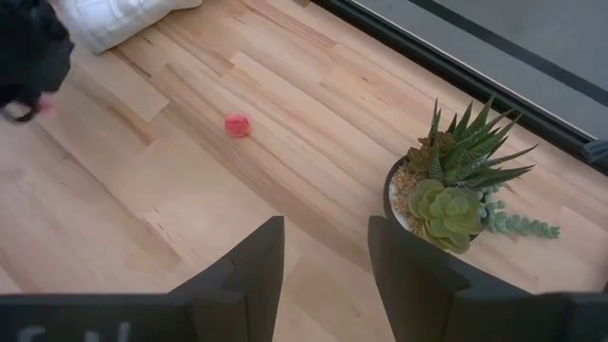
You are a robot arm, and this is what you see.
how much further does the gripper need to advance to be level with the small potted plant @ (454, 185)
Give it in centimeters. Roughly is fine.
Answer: about 17 centimeters
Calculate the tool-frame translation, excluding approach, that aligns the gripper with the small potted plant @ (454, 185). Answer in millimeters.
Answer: right: 131 millimeters, down: 56 millimeters
